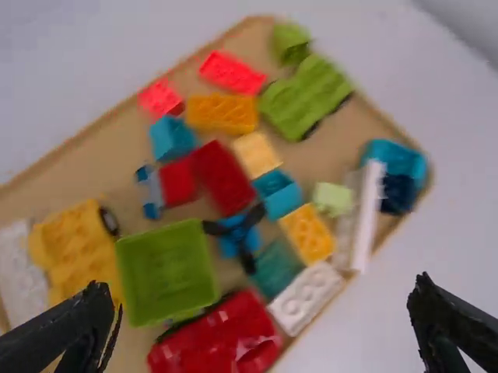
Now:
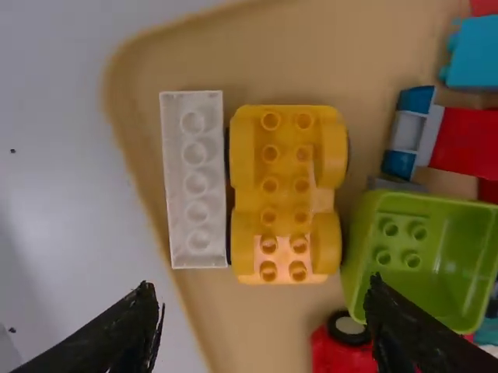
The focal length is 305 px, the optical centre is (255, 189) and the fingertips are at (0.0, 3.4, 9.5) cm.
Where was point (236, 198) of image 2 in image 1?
[52, 278]
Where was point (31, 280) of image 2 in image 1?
out of view
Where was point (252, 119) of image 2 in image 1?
[41, 228]
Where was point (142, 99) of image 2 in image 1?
out of view
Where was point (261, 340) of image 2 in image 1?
out of view
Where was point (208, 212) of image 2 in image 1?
[39, 300]
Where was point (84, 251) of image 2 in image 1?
out of view
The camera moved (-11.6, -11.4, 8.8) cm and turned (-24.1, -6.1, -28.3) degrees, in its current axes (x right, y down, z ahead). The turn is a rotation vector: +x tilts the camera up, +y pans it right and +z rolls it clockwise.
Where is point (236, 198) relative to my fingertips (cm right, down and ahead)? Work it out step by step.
Same point in image 1: (52, 278)
Lens distortion: small
With the camera's turn undone = (52, 278) rotated by (24.1, 6.1, 28.3) degrees = (103, 55)
Shift in y = 55 - 198 = -143 px
Pixels from centre = 55 - 189 = -134 px
Depth = (focal length * move down - pixels from centre * move ahead) / shift = (305 * (-11.4) - (-134) * 8.8) / (-143) = (-3477 - (-1179.2)) / (-143) = -2297.8 / (-143) = 16.1 cm
Right of the camera = (x - centre x) * depth / focal length = (236 - 255) * 16.1 / 305 = -1.0 cm
Down from the camera = (y - centre y) * depth / focal length = (198 - 189) * 16.1 / 305 = 0.5 cm
Offset = (right, down, depth) - fingertips = (-1.0, 0.5, 16.1) - (0.0, 3.4, 9.5) = (-1.0, -2.9, 6.6) cm
Between the fingers? no
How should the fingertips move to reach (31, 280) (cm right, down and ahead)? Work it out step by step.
Same point in image 1: out of view, so can't triangulate
Depth ≈ 19.1 cm
Right of the camera ≈ -14.2 cm
Down from the camera ≈ 5.8 cm
Offset = (right, down, depth) - fingertips = (-14.2, 5.8, 19.1) - (0.0, 3.4, 9.5) = (-14.2, 2.4, 9.6) cm
Between the fingers? no
